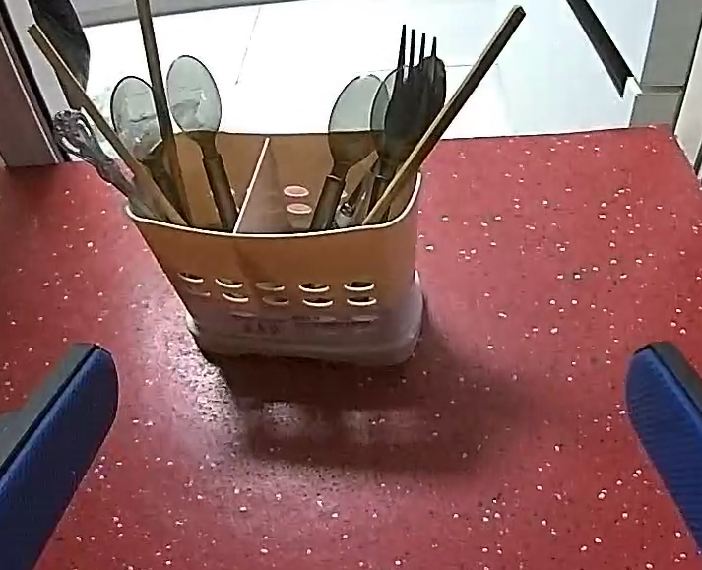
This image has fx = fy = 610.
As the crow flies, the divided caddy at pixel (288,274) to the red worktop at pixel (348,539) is 15.3 cm.
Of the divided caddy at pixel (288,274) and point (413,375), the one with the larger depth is point (413,375).
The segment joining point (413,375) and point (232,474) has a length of 12.8 cm.
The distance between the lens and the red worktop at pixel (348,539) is 32.3 cm.
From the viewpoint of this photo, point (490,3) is 174.0 cm away.
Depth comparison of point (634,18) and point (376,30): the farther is point (376,30).
